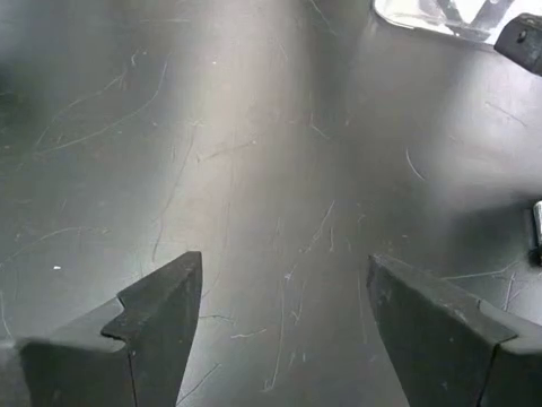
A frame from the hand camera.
The scene depth at pixel (340,263) is 8.9 in.
The depth of pixel (147,196) is 9.4 in.
The z-distance from the camera to pixel (16,158) is 9.6 in.
The distance from the camera to pixel (374,291) is 4.0 in.
Pixel (518,196) has a depth from the camera of 10.6 in.
The picture puts pixel (444,118) at a depth of 12.1 in.
